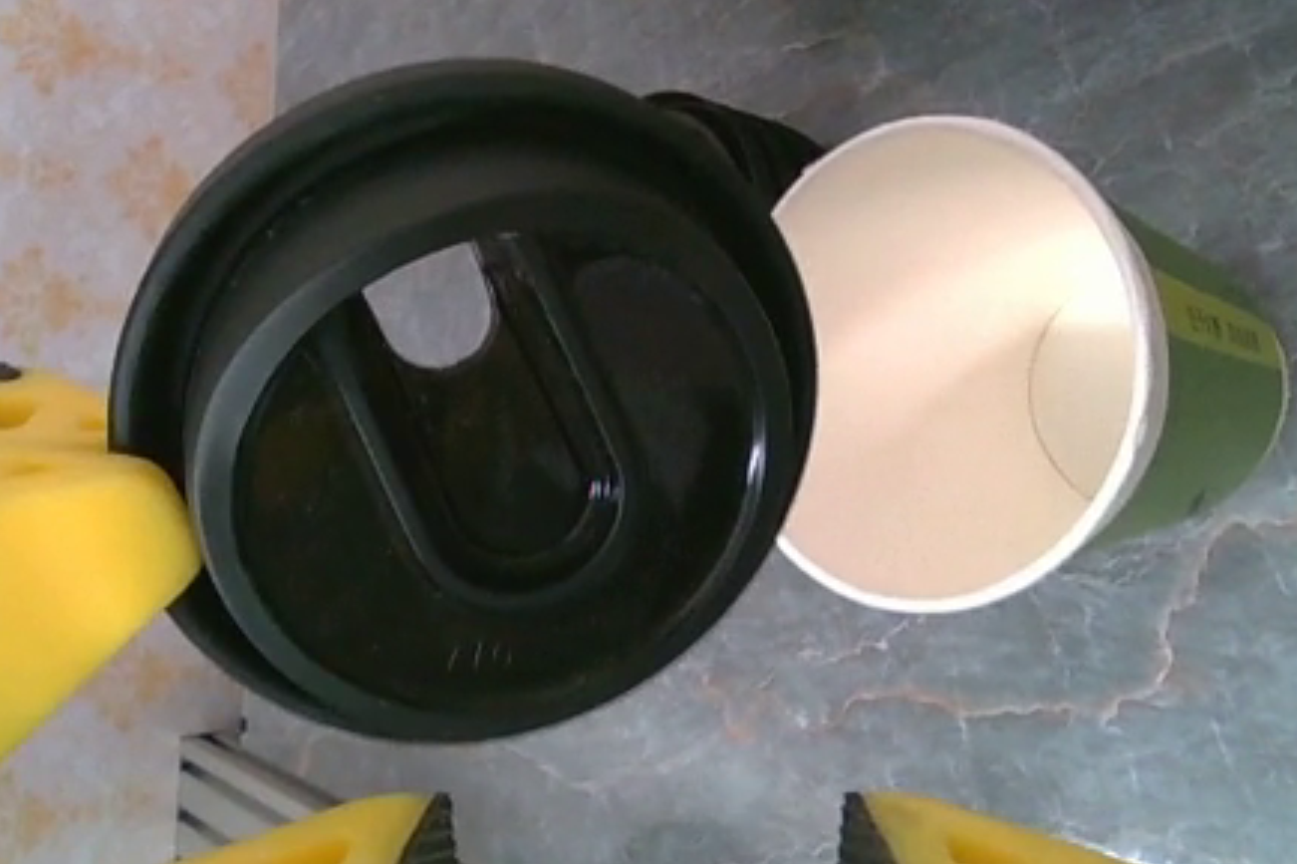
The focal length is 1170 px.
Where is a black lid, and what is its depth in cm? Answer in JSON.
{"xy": [461, 551], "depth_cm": 14.0}
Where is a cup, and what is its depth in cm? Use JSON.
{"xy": [1044, 384], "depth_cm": 29.9}
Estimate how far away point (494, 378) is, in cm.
14.1
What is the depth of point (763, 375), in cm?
14.3
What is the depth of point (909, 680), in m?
0.33
